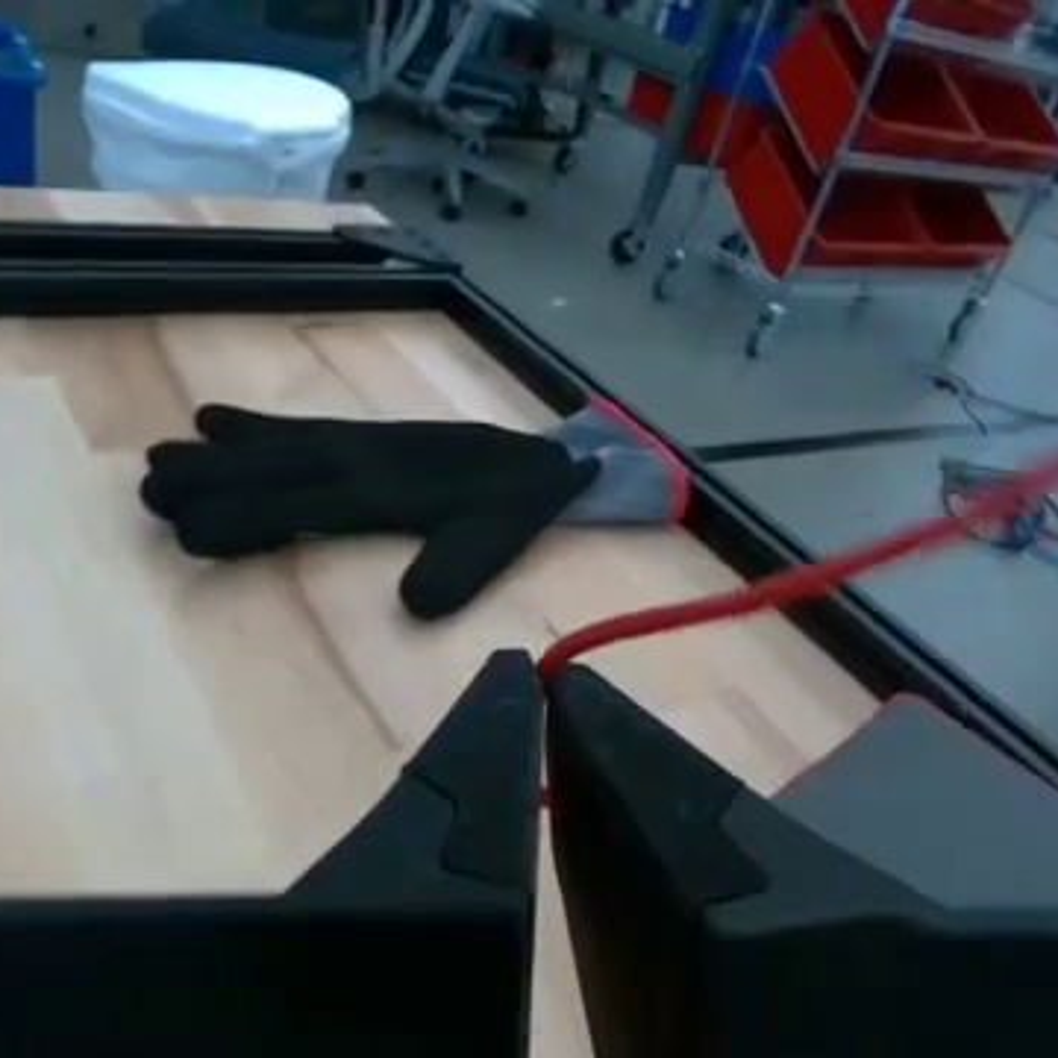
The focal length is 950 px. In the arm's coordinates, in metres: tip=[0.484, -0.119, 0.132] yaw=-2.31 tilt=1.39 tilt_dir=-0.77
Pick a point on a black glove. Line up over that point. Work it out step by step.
Black glove: at (377, 483)
Where the gripper would land: below the image
Gap right in the image ≈ -0.022 m
Gap up in the image ≈ 0.238 m
Image right, in the arm's axes = (cos(yaw), sin(yaw)) = (cos(-2.31), sin(-2.31)) = (-0.674, -0.739)
Image up, in the arm's axes = (-sin(yaw), cos(yaw)) = (0.739, -0.674)
Move = gap right * image right + gap up * image up = -0.022 * (-0.674, -0.739) + 0.238 * (0.739, -0.674) = (0.191, -0.144) m
Goal = tip + move = (0.484, -0.119) + (0.191, -0.144) = (0.675, -0.263) m
Distance to move = sqrt(0.191^2 + (-0.144)^2) = 0.239 m
Lined up to begin with (within 0.02 m)? 0.239 >= 0.02, so no
